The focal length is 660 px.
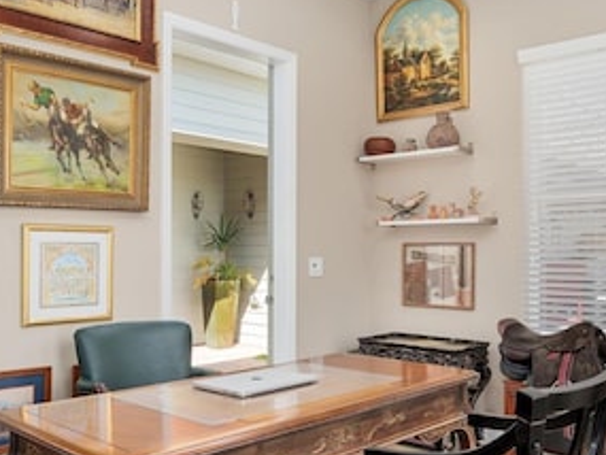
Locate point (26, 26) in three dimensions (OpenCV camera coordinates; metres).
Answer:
(-1.28, -0.92, 3.09)

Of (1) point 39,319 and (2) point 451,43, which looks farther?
(2) point 451,43

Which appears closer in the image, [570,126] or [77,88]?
[77,88]

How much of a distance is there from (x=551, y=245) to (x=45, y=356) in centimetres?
297

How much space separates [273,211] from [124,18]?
1.58m

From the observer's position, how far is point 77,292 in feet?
10.7

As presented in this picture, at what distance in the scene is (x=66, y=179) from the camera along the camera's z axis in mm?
3217

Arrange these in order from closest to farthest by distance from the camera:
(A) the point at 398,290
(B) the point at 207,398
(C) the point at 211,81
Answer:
(B) the point at 207,398, (A) the point at 398,290, (C) the point at 211,81

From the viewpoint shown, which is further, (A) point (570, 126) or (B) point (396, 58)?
(B) point (396, 58)

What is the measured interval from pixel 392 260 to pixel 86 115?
2.47m

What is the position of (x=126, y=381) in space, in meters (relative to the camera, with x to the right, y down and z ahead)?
(-0.79, 0.69, 2.92)

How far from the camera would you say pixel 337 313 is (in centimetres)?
469

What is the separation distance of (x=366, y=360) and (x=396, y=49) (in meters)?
2.78

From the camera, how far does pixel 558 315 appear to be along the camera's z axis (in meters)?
4.08

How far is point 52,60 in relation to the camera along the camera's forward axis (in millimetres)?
3152

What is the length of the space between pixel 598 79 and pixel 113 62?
9.06 feet

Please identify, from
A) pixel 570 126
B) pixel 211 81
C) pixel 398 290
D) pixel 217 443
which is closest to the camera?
pixel 217 443

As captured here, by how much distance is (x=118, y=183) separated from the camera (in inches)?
134

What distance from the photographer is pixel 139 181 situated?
350cm

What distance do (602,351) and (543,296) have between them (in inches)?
26.7

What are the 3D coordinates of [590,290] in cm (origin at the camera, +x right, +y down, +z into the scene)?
(170, 38, 395)

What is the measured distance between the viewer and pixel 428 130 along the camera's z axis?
15.4ft

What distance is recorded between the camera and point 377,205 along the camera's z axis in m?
5.00
